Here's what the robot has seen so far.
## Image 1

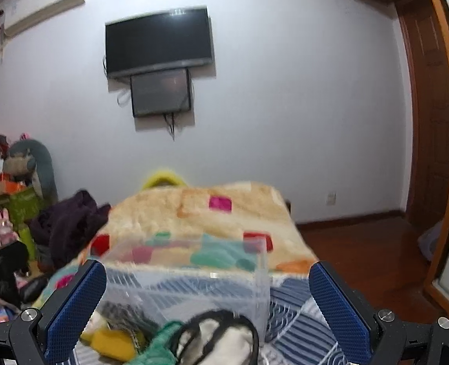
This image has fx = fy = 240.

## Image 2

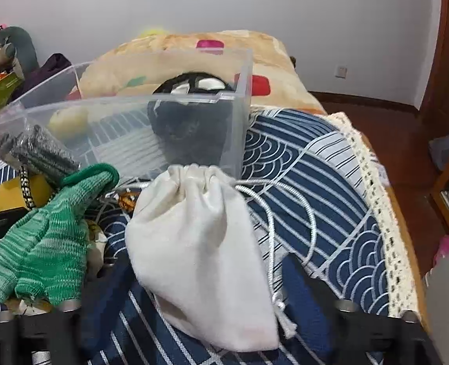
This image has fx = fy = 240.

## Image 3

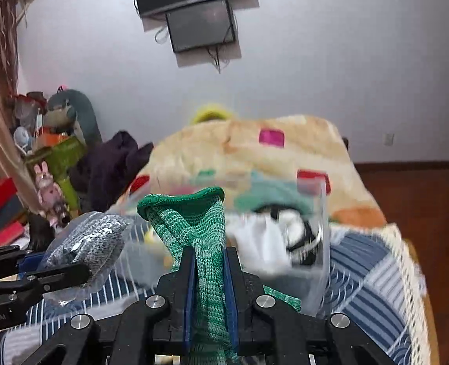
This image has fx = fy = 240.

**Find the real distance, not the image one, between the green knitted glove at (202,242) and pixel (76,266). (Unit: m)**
0.113

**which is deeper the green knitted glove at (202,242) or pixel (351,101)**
pixel (351,101)

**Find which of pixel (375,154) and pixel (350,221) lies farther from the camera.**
pixel (375,154)

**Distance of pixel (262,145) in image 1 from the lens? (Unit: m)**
1.682

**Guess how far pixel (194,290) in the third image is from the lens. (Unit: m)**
0.094

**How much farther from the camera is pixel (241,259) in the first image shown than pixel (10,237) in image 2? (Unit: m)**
0.307

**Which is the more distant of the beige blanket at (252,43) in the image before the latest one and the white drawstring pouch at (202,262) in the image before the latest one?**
beige blanket

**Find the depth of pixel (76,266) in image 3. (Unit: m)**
0.157

